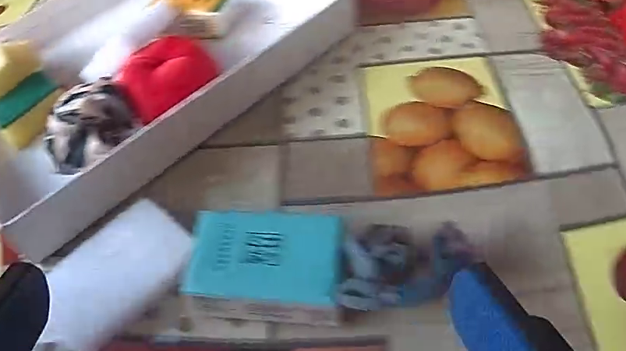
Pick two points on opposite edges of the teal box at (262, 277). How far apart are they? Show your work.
Physical span ≈ 5.1 cm
Edges: (259, 319), (267, 212)
Apparent span = √((267 − 259)² + (319 − 212)²) = 107 px
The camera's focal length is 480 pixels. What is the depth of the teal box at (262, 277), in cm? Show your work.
Depth = focal length × physical span ÷ apparent span = 480 × 5.1 ÷ 107 = 22.9 cm
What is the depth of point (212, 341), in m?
0.214
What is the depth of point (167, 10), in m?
0.356
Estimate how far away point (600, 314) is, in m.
0.173
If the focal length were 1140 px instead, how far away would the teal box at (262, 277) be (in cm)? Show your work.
Depth = focal length × physical span ÷ apparent span = 1140 × 5.1 ÷ 107 = 54.3 cm
